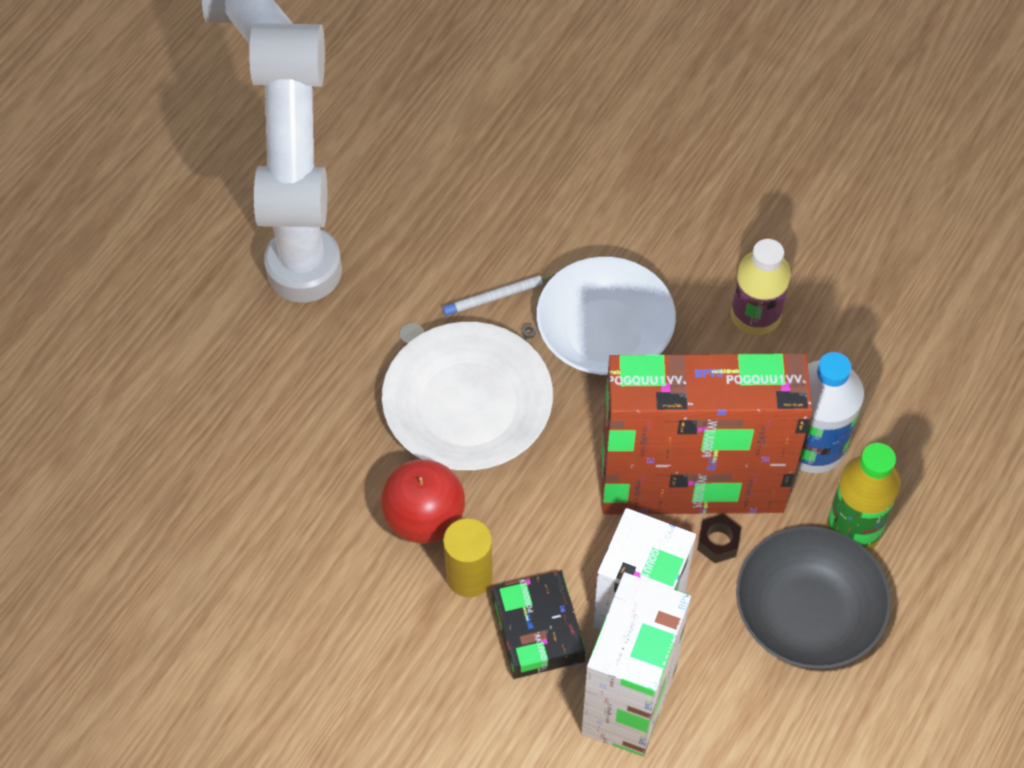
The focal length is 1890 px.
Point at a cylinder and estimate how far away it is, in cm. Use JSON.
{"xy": [468, 557], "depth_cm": 173.9}
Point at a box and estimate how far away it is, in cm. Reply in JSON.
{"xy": [634, 664], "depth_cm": 159.2}
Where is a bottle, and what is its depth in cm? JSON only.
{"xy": [830, 413], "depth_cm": 177.9}
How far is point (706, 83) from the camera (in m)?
2.119
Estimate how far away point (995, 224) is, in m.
2.022
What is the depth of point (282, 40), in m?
1.798
